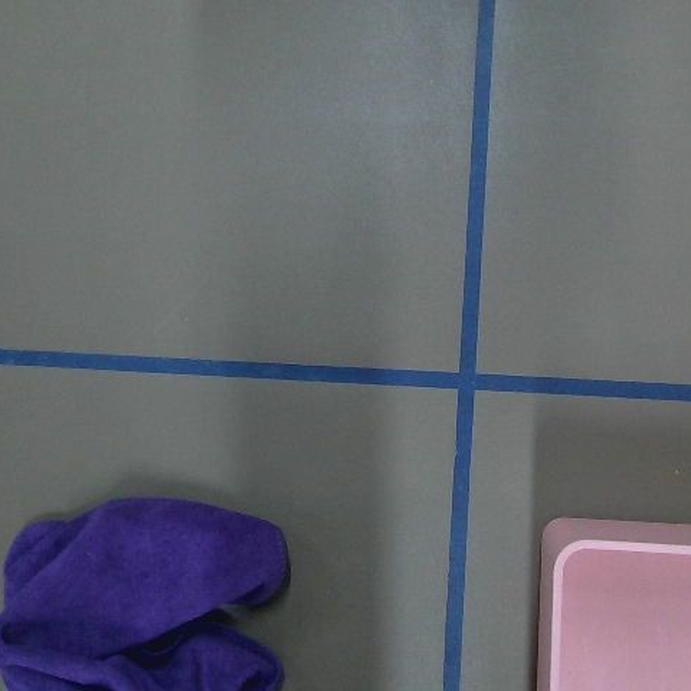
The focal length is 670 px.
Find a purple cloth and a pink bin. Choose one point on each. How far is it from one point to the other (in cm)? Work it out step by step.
Purple cloth: pixel (111, 589), depth ≈ 37.4 cm
Pink bin: pixel (655, 605), depth ≈ 38.8 cm
Offset across the image ≈ 31.2 cm
Depth offset = 38.8 − 37.4 = 1.4 cm
Distance = √(offset across the image² + depth offset²) = √(31.2² + 1.4²) = 31.2 cm
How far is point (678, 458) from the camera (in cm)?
39.7
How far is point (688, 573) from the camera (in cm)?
38.8
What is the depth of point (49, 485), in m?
0.422
